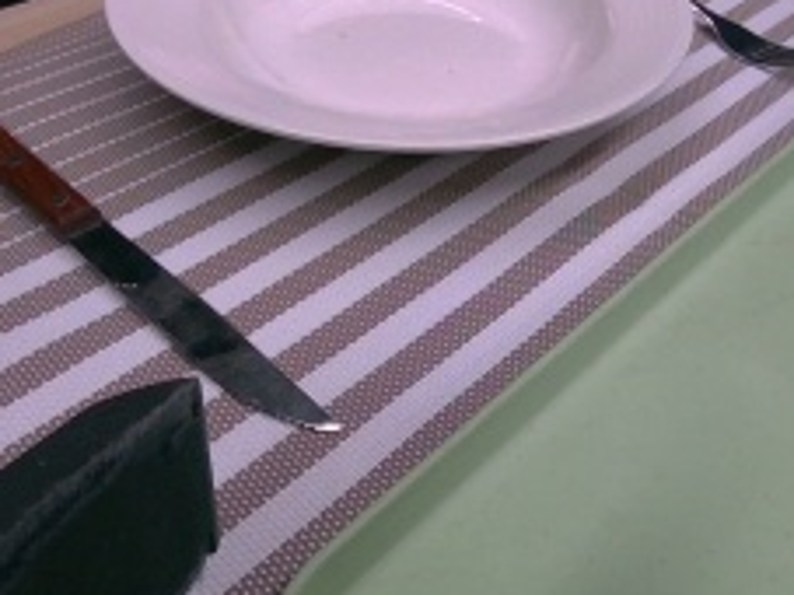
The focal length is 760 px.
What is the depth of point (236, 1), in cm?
29.1
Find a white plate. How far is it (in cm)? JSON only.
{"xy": [397, 22], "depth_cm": 31.1}
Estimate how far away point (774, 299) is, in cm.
23.4
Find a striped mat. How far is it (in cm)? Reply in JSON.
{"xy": [473, 264], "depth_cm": 23.6}
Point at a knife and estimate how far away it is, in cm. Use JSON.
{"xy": [124, 264], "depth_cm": 21.9}
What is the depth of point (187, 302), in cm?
21.4
